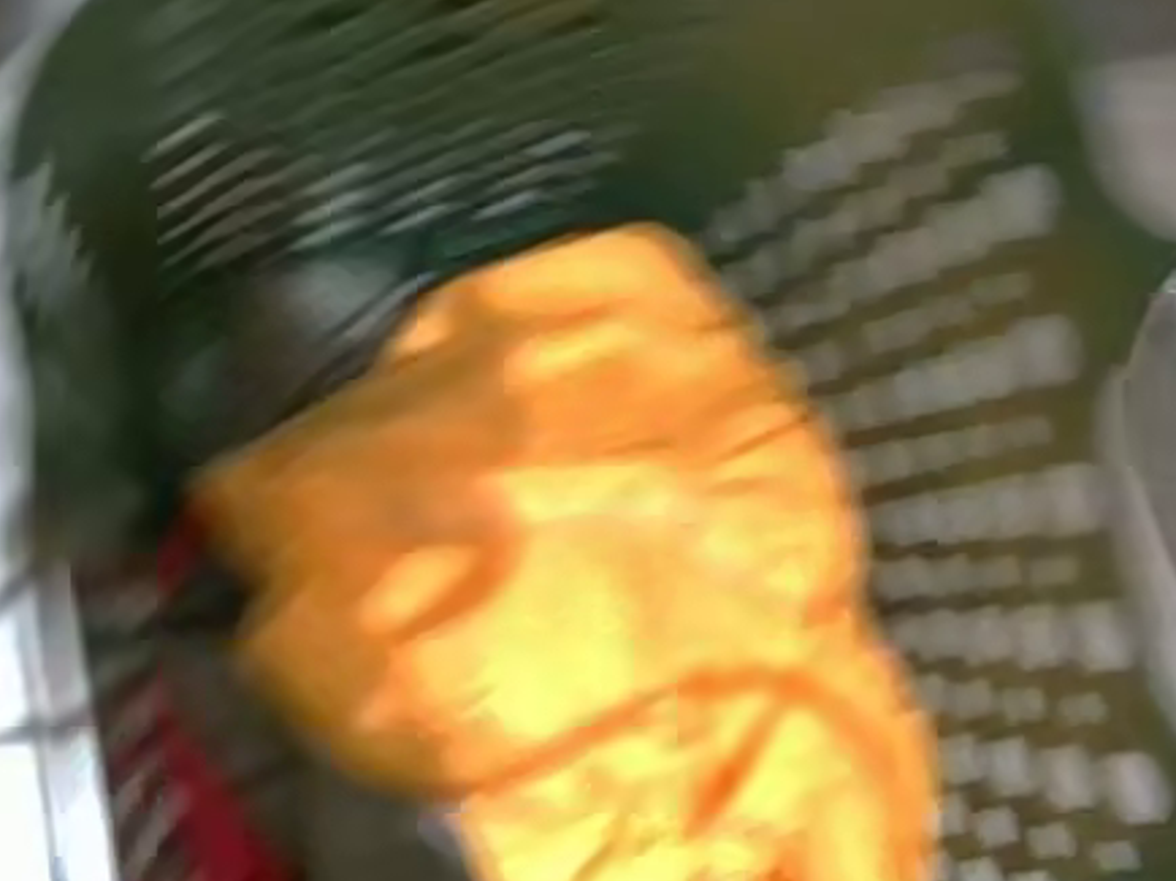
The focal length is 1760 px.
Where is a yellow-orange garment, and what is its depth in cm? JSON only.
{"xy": [540, 532], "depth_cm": 52.5}
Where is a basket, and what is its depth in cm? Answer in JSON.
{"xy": [722, 39], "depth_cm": 52.2}
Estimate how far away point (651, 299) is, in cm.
58.4
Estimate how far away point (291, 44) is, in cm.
48.5
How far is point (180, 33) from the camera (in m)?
0.458
